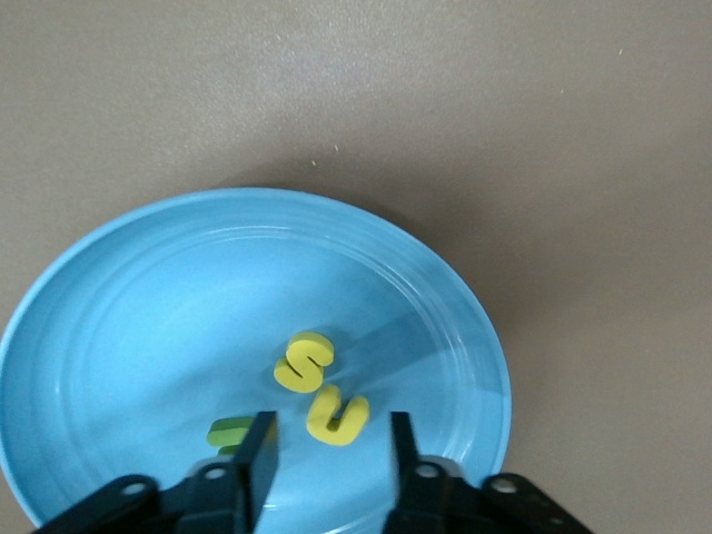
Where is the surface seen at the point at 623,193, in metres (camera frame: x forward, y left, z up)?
(0.176, -0.109, 0.033)

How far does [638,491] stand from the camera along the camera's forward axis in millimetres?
226

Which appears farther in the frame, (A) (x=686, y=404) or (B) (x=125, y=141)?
(A) (x=686, y=404)

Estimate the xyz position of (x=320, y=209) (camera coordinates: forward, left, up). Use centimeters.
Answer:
(14.7, 1.3, 2.1)

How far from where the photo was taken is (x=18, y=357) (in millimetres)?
154

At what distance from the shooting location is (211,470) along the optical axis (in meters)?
0.116

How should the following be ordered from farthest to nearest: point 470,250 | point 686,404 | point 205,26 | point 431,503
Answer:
1. point 686,404
2. point 470,250
3. point 205,26
4. point 431,503

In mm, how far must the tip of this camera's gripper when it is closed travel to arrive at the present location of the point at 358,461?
44

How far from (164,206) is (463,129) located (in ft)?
0.366

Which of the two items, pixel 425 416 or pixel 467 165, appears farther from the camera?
pixel 425 416

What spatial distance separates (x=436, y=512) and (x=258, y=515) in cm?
6.5

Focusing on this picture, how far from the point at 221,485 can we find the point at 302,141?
0.384 feet

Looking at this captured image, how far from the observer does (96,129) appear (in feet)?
0.510

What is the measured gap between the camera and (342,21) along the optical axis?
15.1 cm

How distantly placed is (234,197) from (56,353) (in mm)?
97

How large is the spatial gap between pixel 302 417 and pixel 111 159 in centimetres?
12.9

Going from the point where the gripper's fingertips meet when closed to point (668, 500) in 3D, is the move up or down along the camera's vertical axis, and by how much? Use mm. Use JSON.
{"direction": "down", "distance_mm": 60}

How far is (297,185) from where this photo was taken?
0.167 meters

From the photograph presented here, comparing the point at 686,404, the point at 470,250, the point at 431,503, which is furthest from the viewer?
the point at 686,404

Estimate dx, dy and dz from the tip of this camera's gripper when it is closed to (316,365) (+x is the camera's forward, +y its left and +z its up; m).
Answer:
(0.013, 0.007, 0.024)

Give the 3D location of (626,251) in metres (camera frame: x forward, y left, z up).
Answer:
(0.184, -0.115, 0.009)

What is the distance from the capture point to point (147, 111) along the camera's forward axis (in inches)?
6.11

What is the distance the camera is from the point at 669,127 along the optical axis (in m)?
0.170

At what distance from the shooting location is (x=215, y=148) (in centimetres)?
16.1

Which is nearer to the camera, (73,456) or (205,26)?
(205,26)

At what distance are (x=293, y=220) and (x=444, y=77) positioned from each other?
77mm

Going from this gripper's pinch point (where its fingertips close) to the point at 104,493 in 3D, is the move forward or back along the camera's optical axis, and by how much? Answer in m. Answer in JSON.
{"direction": "back", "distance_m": 0.058}
